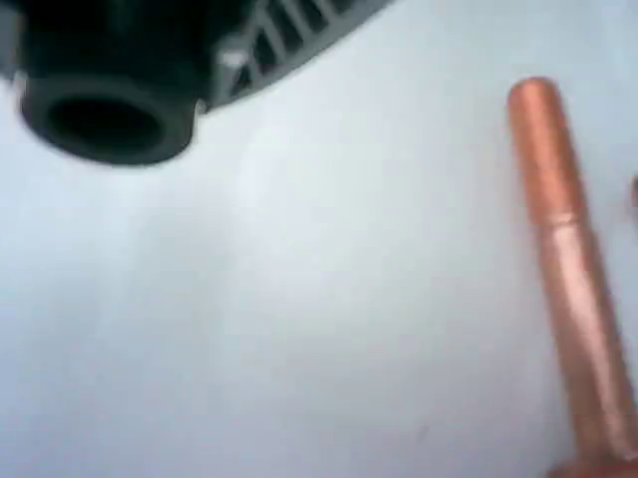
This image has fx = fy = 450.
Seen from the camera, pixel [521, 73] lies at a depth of 15.7 centimetres.
